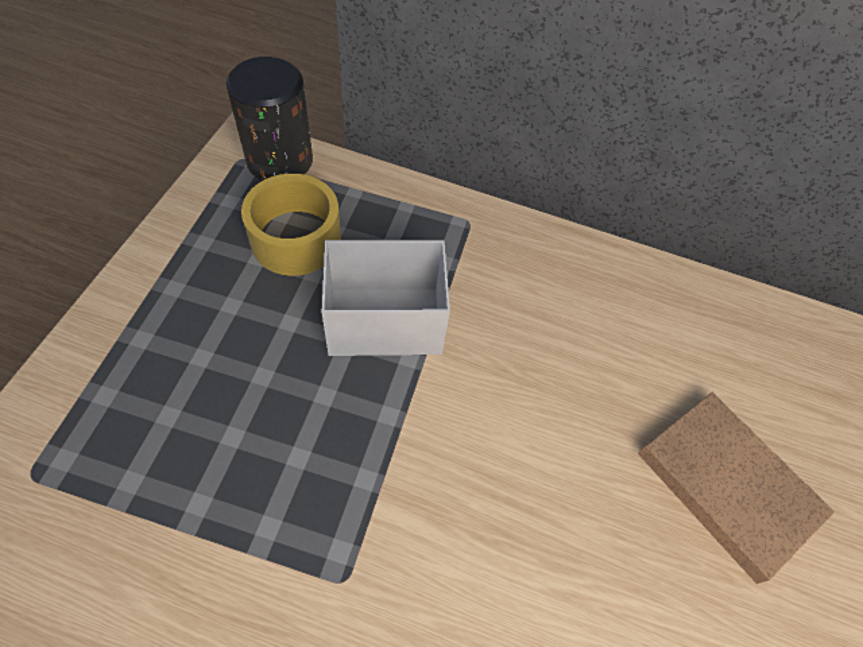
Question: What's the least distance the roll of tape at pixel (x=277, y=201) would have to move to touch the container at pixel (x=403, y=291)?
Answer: around 2.7 cm

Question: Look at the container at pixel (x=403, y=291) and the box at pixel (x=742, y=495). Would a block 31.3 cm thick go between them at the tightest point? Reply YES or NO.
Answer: NO

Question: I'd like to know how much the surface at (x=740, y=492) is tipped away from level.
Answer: around 0°

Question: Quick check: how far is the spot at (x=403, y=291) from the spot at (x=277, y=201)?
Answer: around 16.4 cm

